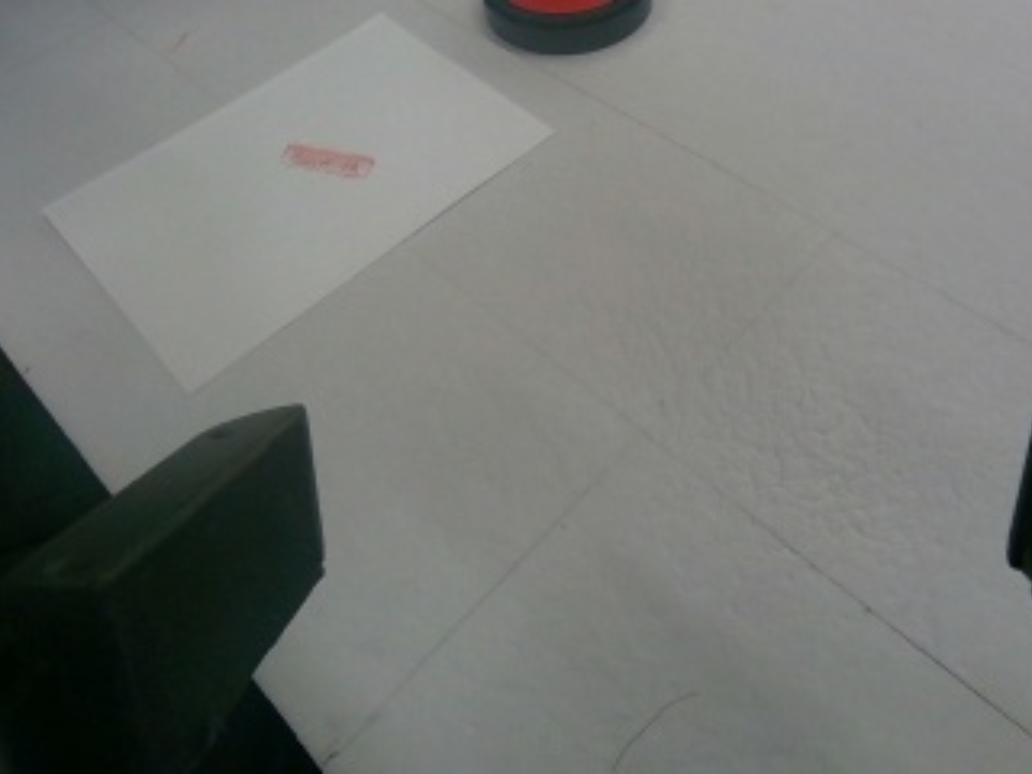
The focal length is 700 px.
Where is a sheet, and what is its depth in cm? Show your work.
Position in the image: (295, 195)
Edges: (115, 302), (451, 62)
Span in pixels = sqrt((451 - 115)^2 + (302 - 62)^2) = 413 px
True span ≈ 14.6 cm
Distance = focal length * true span / span in pixels = 700 * 14.6 / 413 = 24.7 cm
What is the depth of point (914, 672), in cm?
15.6
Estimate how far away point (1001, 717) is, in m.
0.150
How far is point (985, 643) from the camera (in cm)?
15.8
